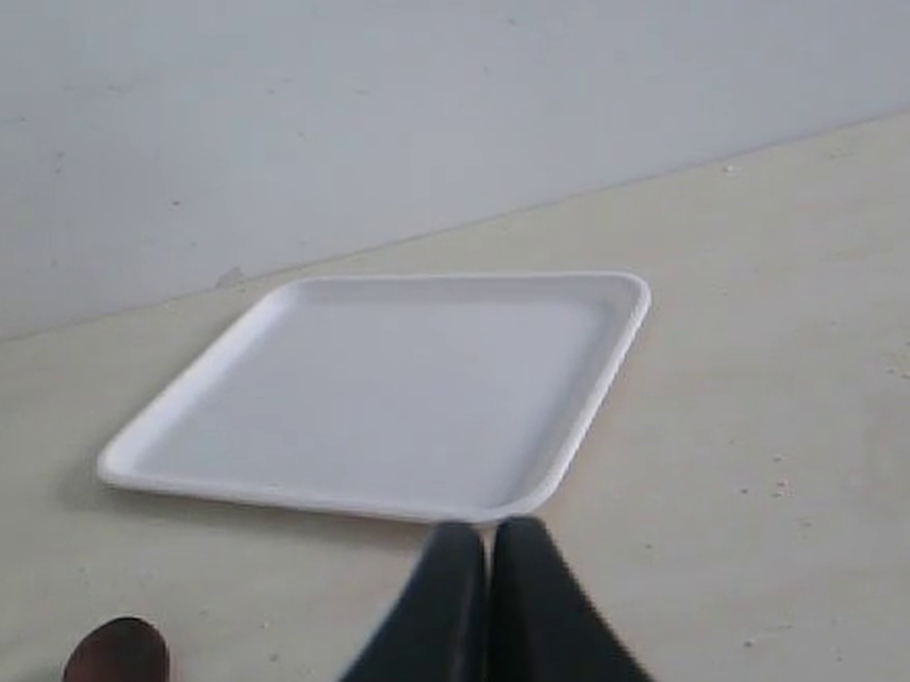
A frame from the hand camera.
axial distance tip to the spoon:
22.0 centimeters
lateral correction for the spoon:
left
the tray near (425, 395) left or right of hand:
left
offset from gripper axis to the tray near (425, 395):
left: 3.0 centimeters, then down: 14.7 centimeters
